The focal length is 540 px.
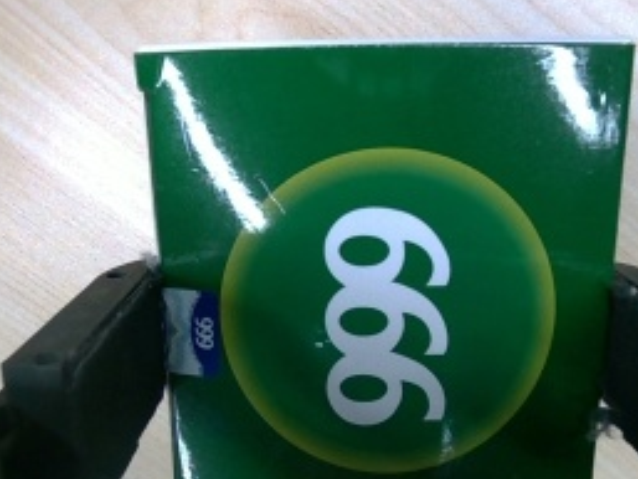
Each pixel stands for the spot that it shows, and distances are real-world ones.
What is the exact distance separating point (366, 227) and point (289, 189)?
0.012 metres

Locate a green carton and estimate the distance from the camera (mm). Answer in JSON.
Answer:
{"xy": [378, 289], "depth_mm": 78}

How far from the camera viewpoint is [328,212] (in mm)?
76

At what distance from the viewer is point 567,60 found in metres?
0.070

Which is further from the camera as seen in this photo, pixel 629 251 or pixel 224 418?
pixel 629 251

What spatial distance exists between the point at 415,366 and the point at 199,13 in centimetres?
12.0

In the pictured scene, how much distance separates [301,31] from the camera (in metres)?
0.152

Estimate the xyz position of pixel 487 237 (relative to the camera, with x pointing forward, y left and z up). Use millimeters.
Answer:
(75, -24, 0)

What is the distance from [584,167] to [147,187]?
0.413 feet

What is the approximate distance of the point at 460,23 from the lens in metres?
0.150

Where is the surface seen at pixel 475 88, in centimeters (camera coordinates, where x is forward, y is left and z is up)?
(7.1, -2.1, 2.0)

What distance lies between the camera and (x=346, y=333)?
79 mm

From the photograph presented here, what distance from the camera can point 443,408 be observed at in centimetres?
8.0

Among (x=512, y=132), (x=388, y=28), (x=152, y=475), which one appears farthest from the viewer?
(x=152, y=475)

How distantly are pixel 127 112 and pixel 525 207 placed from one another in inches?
4.89

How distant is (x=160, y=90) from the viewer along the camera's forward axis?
73 millimetres

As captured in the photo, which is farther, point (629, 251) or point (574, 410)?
point (629, 251)

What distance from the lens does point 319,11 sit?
0.151 metres
